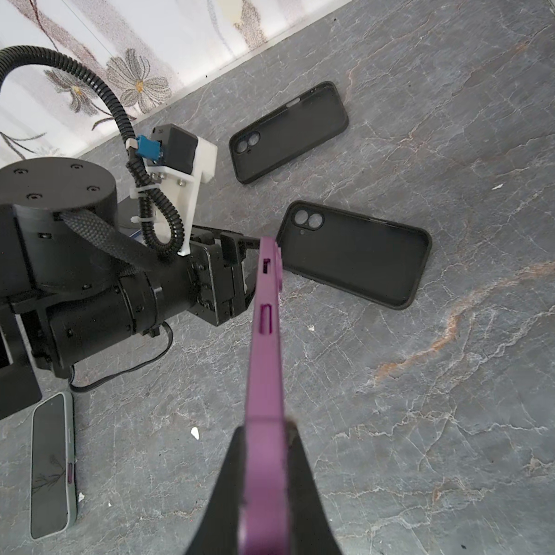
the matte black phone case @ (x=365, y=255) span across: 3 inches
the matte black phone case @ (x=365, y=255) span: 6 inches
